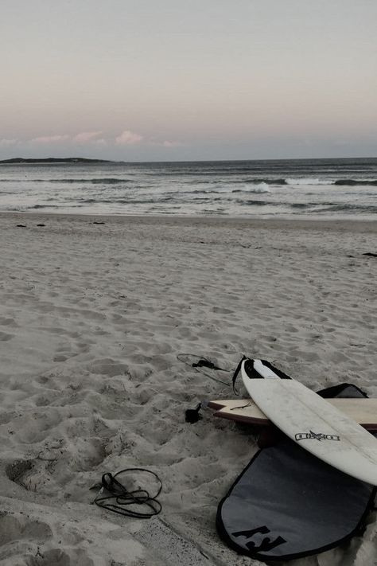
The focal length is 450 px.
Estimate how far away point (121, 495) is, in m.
2.355
